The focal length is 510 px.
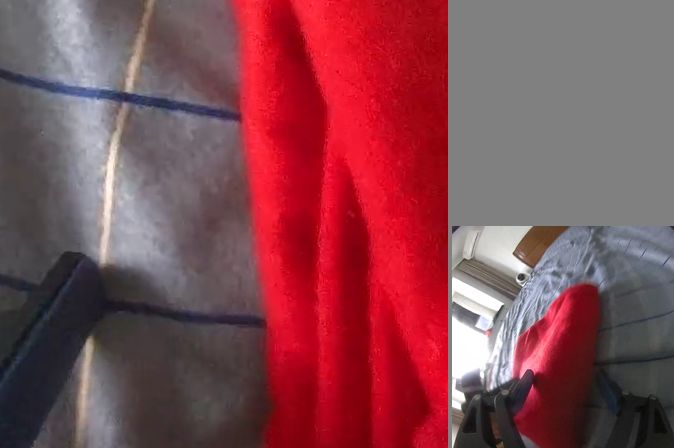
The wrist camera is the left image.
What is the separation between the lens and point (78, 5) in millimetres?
120

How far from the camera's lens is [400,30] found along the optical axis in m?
0.10

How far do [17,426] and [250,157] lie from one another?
0.08 meters

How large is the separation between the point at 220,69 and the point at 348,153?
4.3 centimetres

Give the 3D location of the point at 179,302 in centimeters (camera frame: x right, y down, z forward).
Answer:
(-1.0, 1.7, 10.9)

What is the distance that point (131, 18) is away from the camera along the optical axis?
0.12 meters

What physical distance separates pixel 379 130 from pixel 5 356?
0.08 meters

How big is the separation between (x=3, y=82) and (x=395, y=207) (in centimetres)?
9.2

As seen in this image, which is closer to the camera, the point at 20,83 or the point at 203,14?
the point at 20,83

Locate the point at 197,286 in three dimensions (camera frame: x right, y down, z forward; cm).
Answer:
(-0.6, 1.4, 11.1)

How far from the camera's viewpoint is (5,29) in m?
0.11

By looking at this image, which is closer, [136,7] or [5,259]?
[5,259]

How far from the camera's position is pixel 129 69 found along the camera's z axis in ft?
0.39

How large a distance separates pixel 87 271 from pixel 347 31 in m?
0.08

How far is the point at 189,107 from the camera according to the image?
0.12m

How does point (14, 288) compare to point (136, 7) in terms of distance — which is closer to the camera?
point (14, 288)

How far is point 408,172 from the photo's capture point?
9.9cm

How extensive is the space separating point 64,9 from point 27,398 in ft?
0.30

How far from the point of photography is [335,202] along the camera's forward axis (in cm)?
10.9

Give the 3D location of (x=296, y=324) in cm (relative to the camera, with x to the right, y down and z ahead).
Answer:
(1.5, 2.2, 10.7)

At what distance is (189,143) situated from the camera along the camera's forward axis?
4.70 inches
